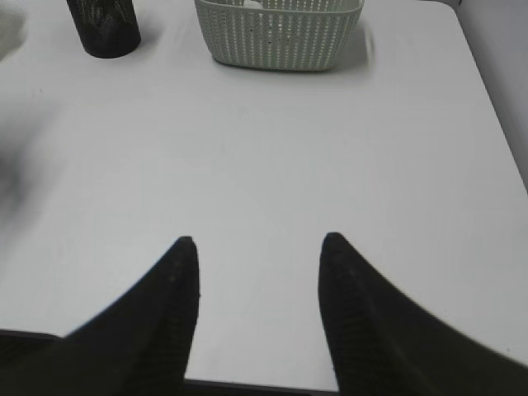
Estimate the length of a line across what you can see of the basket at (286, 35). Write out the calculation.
True size ≈ 17.5 cm
Opposite edges: (203, 35), (349, 35)
Size in pixels = 349 - 203 = 146 px
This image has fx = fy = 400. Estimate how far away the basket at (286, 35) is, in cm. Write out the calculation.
Distance from the camera = focal length · true size / size in pixels = 400 · 17.5 / 146 = 47.9 cm
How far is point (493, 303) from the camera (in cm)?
33.8
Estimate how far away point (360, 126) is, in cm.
46.0
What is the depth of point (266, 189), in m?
0.404
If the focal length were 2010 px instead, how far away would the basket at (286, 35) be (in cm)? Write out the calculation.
Distance from the camera = focal length · true size / size in pixels = 2010 · 17.5 / 146 = 240.9 cm
